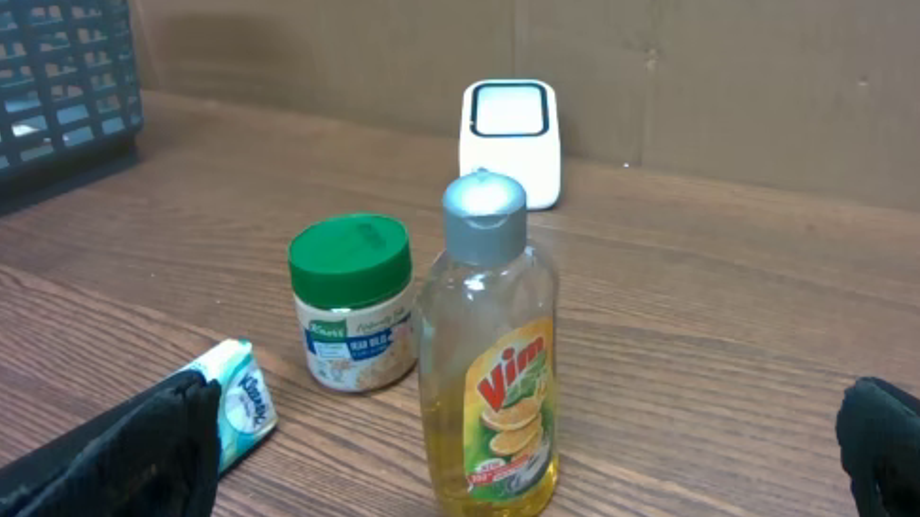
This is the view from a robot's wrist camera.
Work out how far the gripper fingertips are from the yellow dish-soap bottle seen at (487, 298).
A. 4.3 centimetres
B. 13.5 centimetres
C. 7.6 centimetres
B
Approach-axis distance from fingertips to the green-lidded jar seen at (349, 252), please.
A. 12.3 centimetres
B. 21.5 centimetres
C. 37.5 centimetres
B
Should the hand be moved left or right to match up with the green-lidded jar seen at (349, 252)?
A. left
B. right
A
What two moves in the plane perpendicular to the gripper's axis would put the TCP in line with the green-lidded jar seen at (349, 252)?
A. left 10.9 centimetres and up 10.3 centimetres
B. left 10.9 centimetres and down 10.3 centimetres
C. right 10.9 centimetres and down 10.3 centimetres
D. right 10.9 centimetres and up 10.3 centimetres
B
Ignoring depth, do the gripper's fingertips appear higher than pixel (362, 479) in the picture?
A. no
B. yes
B
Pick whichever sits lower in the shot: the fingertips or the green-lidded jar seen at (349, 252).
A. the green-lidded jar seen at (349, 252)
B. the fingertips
B
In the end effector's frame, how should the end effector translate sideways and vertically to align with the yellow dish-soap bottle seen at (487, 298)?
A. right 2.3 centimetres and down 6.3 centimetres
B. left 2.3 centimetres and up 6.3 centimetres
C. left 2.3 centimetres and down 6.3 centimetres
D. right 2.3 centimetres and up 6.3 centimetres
C
